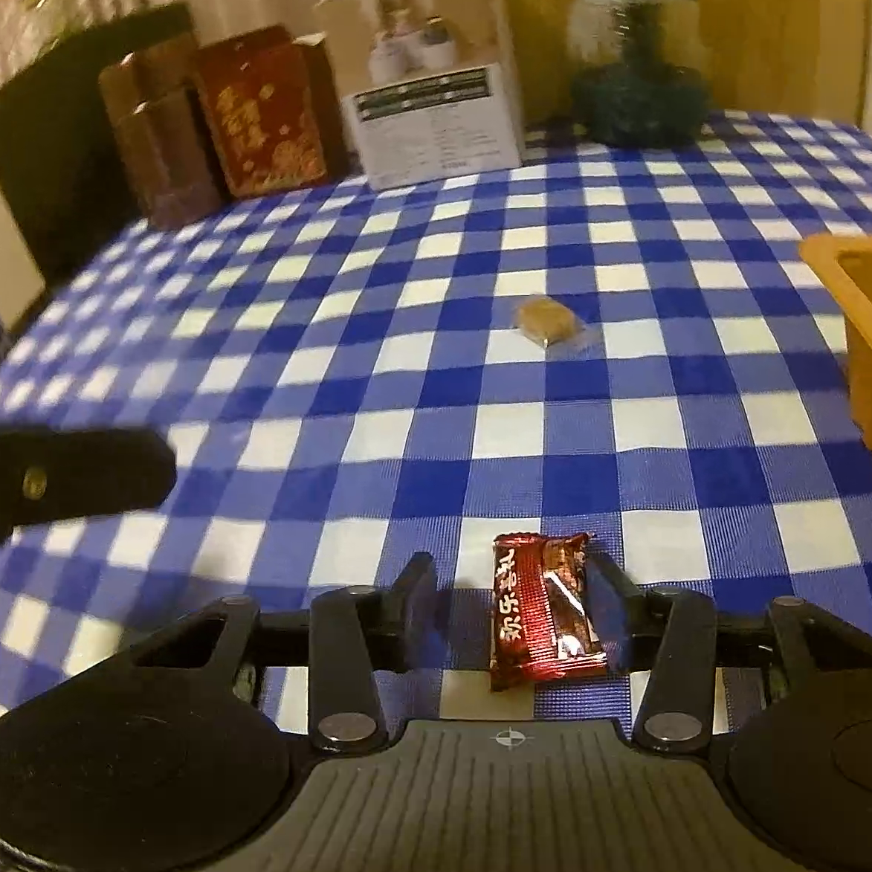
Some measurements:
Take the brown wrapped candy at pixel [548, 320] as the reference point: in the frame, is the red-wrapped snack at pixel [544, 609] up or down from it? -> down
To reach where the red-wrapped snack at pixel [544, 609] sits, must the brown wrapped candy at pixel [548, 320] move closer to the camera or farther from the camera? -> closer
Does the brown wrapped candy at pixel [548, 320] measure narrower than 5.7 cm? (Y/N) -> Y
